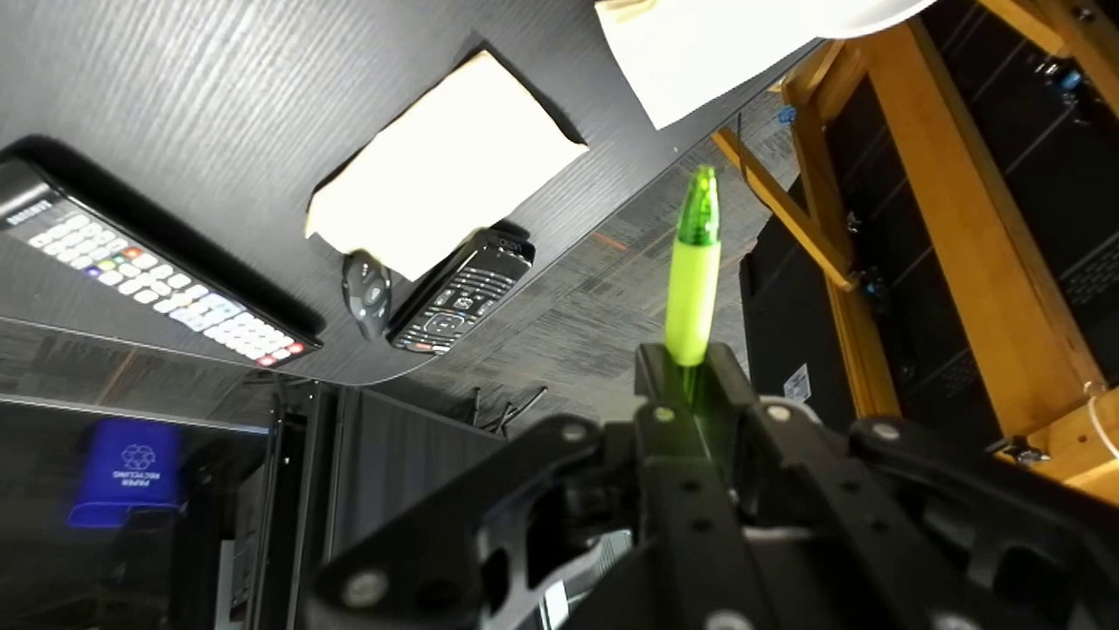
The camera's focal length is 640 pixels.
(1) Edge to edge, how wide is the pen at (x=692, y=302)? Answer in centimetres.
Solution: 1.1 centimetres
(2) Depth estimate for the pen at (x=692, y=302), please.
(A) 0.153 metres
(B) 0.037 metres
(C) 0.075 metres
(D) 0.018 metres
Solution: (A) 0.153 metres
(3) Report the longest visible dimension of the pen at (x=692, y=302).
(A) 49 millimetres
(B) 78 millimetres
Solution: (A) 49 millimetres
